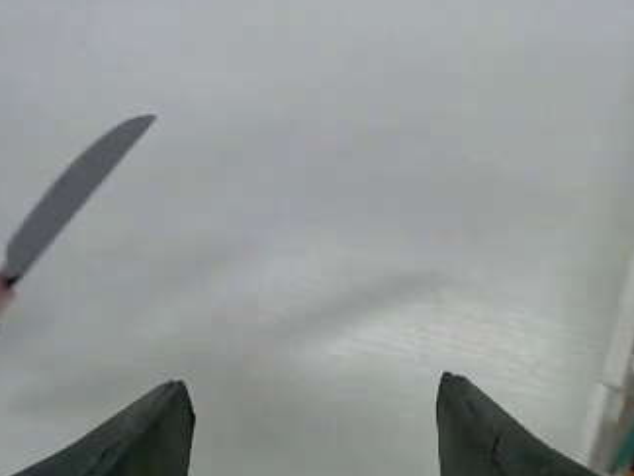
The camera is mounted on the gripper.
**What's the depth to pixel (558, 234)?
[1] 63 centimetres
[2] 31 centimetres**
2

**How far off is pixel (548, 26) from pixel (558, 234)?
[1] 9 centimetres
[2] 1 centimetre
[3] 2 centimetres
[4] 4 centimetres**
1

**Could you estimate how far pixel (548, 26) is from the camera?
[1] 3 centimetres
[2] 33 centimetres
[3] 15 centimetres
[4] 7 centimetres**
2

**Which lies at the greater depth: pixel (496, 145) or pixel (169, 196)?
[1] pixel (496, 145)
[2] pixel (169, 196)**
2

